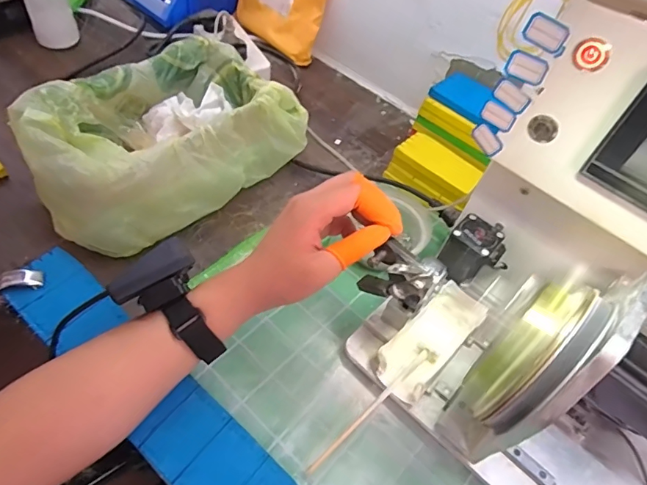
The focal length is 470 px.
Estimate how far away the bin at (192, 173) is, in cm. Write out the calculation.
Opposite edges: (44, 206), (291, 90)
Real span: about 31.9 cm
Span in the image = sqrt((291 - 44)^2 + (206 - 90)^2) = 273 px
Depth = focal length * real span / span in the image = 470 * 31.9 / 273 = 54.9 cm
